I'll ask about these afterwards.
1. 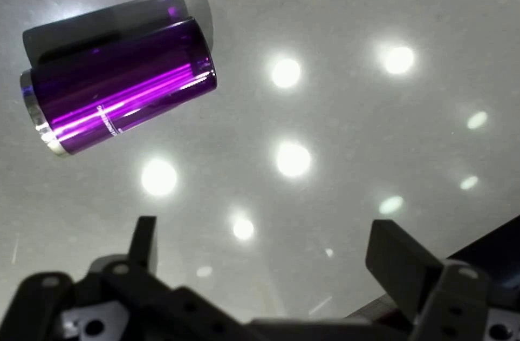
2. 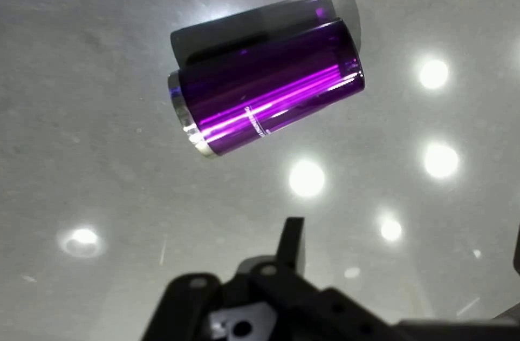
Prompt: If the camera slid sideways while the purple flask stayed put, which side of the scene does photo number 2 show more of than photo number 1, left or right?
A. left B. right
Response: A. left

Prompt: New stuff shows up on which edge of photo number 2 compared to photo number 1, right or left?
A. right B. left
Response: B. left

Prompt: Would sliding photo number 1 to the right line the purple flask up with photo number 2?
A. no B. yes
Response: B. yes

